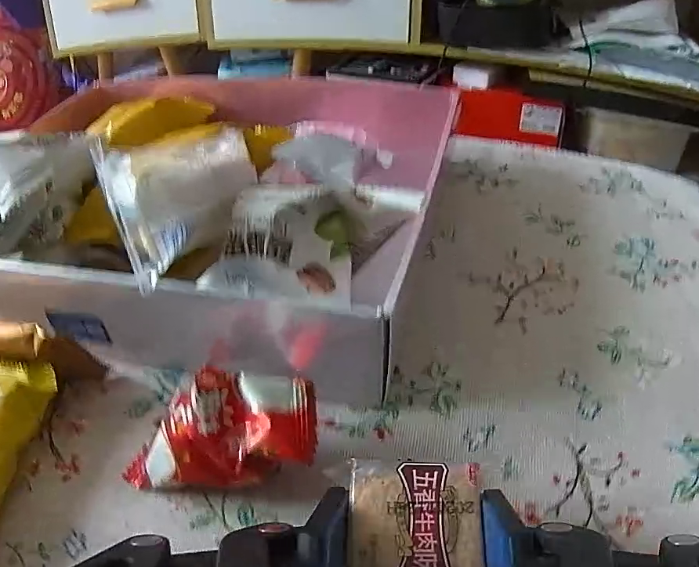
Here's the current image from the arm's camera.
Who's farther from the camera here, the spot at [398, 553] or the spot at [499, 175]? -> spot at [499, 175]
Is the spot at [16, 19] nearer to the camera than the spot at [372, 97], or the other way round? -> spot at [372, 97]
Please tell me the depth of the spot at [459, 306] as seen from the camera. Report lengths in centimetres. A rough figure will do. Just the number. -> 25
Please tell me the depth of the spot at [197, 120] as seen from the camera. Report lengths in centimetres. A rough figure will do. Just the number. -> 35
For the log: distance between the spot at [406, 500] and the spot at [197, 120], in centimetres? A rough figure will do. Just the number. -> 29
depth of the spot at [406, 500]
Report lengths in centimetres. A rough figure will do. Just the number. -> 12
